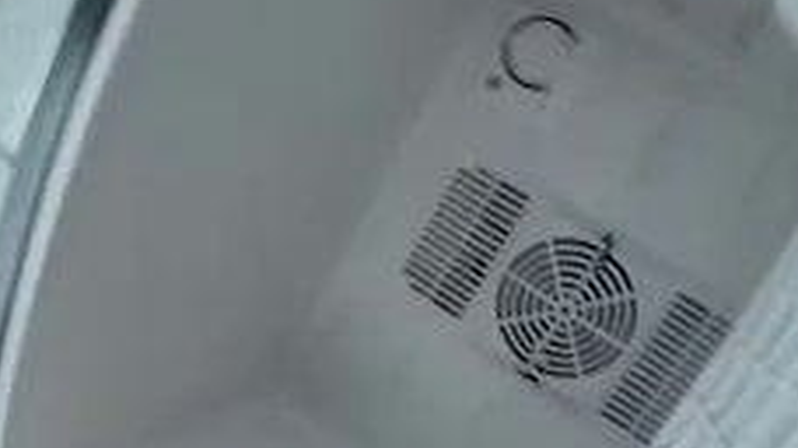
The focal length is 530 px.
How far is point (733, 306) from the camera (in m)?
0.28
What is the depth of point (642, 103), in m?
0.29
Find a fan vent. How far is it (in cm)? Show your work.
Pixel: (568, 313)
Opposite edges: (495, 309), (635, 309)
Span in the image = 635 - 495 = 140 px
Physical span ≈ 8.2 cm
Distance = focal length · physical span / span in the image = 530 · 8.2 / 140 = 31.0 cm
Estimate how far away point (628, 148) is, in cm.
29.0
